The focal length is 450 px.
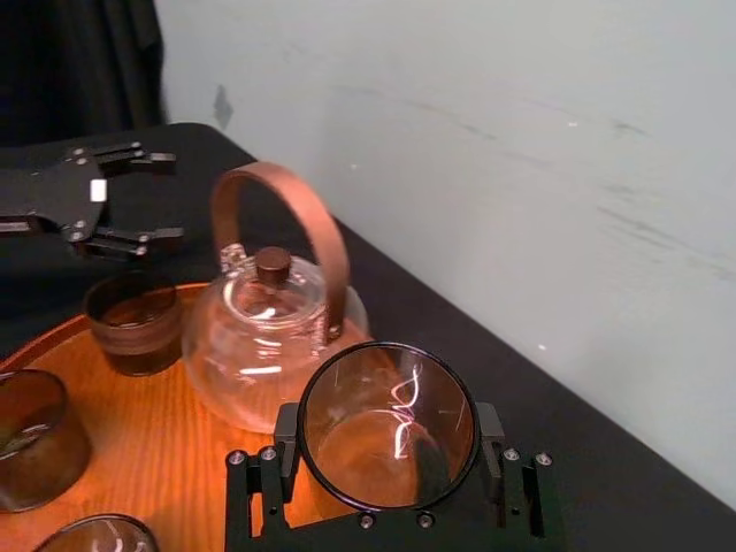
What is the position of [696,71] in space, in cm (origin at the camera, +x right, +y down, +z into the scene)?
(19.3, -12.5, 26.6)

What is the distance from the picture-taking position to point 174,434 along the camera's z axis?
1.096 ft

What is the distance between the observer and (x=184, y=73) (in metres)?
0.852

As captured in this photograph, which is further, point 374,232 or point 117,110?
point 117,110

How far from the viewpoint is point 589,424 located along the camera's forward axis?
37.8 cm

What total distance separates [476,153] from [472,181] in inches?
1.03

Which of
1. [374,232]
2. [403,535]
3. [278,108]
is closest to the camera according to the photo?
[403,535]

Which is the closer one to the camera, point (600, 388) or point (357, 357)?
point (357, 357)

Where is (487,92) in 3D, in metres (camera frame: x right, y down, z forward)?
(0.097, -0.160, 0.378)

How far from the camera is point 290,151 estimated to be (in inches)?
25.73

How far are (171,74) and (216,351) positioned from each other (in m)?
0.807

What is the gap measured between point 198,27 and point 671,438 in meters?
0.855

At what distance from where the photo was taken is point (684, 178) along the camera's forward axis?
0.947 ft

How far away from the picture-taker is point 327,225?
26.3 cm

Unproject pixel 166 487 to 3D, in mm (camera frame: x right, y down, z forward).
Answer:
(-138, 138, 303)

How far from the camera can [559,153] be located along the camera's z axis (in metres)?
0.347

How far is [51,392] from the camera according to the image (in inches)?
11.99

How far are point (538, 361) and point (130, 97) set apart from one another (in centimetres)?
93.9

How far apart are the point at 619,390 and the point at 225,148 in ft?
2.184

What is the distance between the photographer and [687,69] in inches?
10.60

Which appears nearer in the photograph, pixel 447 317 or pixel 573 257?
pixel 573 257

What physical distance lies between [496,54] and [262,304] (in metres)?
0.268

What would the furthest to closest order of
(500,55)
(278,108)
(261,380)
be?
(278,108)
(500,55)
(261,380)
